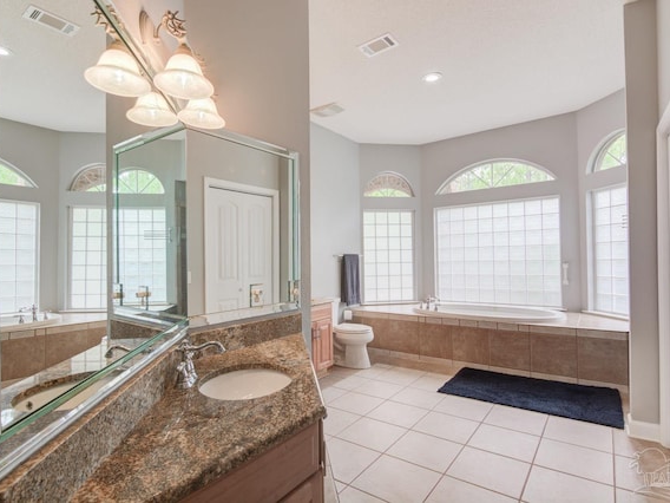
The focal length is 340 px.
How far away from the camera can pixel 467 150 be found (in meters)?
4.85

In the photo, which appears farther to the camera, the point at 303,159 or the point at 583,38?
the point at 583,38

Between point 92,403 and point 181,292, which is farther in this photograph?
point 181,292

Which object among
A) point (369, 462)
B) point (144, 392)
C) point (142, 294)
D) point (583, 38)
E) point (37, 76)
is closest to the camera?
point (37, 76)

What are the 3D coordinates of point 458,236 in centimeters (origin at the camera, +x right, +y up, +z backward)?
(181, 22, -498)

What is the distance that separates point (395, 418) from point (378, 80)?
3.08 metres

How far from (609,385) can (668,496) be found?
5.35ft

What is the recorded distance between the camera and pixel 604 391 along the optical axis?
10.2 feet

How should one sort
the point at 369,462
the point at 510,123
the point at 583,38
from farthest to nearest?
the point at 510,123, the point at 583,38, the point at 369,462

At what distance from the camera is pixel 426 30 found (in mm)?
2602

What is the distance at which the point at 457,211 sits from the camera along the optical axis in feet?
16.4

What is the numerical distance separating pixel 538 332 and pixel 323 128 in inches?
138

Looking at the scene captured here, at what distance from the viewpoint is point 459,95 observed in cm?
366

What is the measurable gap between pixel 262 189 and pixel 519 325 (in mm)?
3116

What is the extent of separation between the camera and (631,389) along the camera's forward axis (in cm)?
244

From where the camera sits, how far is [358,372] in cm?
393

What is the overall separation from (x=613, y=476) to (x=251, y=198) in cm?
267

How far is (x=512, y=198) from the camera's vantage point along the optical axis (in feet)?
15.0

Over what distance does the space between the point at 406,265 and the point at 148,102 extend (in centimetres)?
435

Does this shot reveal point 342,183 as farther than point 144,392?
Yes

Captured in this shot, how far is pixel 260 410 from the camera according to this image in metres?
1.03

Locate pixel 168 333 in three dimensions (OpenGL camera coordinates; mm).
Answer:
(-653, -322, -1364)

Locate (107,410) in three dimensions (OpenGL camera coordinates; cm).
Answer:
(-52, -36, -80)
